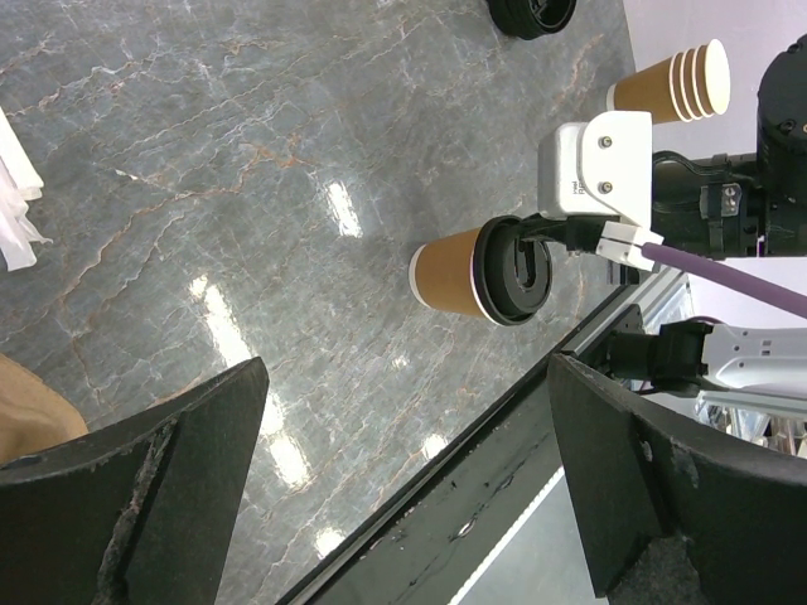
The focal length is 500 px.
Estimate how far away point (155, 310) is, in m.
0.313
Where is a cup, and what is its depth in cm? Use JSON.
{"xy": [488, 274], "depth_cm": 37.1}
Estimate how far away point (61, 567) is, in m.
0.064
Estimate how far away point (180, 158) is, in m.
0.322
